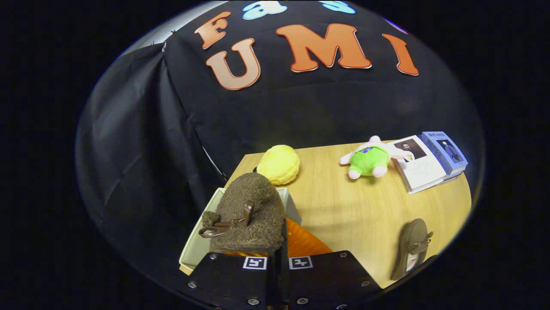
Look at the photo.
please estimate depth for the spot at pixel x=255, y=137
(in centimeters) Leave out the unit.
79.3
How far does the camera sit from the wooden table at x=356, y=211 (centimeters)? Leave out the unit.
33.3
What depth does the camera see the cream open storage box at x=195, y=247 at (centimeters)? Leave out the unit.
19.7
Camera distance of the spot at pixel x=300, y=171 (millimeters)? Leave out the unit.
539
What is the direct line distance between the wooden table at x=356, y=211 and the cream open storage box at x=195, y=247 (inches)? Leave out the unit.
16.5
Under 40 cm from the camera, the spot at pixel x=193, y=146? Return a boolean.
False
